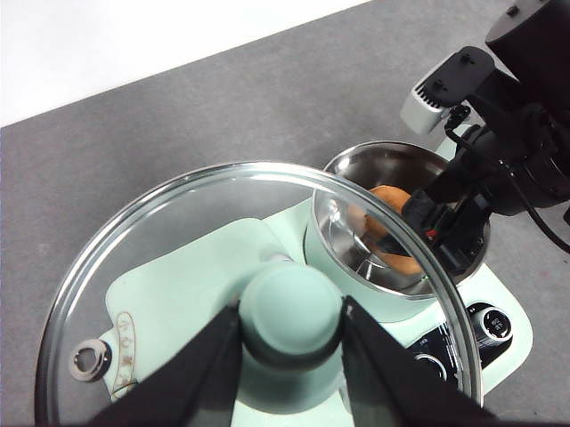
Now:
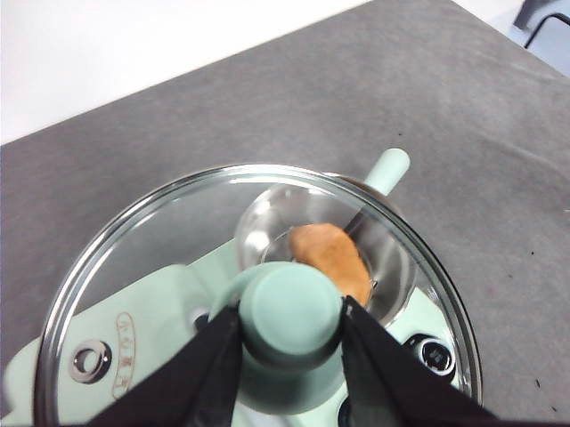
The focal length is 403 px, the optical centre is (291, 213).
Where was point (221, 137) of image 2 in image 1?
[287, 106]
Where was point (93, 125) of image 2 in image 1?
[170, 87]
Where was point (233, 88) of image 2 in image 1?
[301, 60]
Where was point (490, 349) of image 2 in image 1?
[540, 328]
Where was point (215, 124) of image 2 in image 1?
[282, 93]
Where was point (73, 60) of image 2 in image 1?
[158, 23]
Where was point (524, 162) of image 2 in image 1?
out of view
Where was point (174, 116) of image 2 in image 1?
[244, 84]
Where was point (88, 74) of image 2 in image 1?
[169, 37]
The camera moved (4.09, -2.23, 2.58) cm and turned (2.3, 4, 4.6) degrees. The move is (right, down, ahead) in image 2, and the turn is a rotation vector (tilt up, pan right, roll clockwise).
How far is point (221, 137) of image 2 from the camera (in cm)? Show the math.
Same point in image 1: (287, 106)
Lens distortion: small
Corrected for the turn = (287, 106) rotated by (-2.3, -4, -4.6) degrees = (251, 125)
Disparity in x = 251 - 221 = 30 px
Pixels from centre = 251 - 291 = -40 px
Depth = (focal length * move right - pixels from centre * move ahead) / disparity = (403 * 4.09 - (-40) * 2.58) / 30 = (1648.27 - (-103.2)) / 30 = 1751.47 / 30 = 58.4 cm
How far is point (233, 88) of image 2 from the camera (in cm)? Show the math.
Same point in image 1: (301, 60)
Lens distortion: small
Corrected for the turn = (301, 60) rotated by (-2.3, -4, -4.6) degrees = (261, 79)
Disparity in x = 261 - 233 = 28 px
Pixels from centre = 261 - 291 = -30 px
Depth = (focal length * move right - pixels from centre * move ahead) / disparity = (403 * 4.09 - (-30) * 2.58) / 28 = (1648.27 - (-77.4)) / 28 = 1725.67 / 28 = 61.6 cm
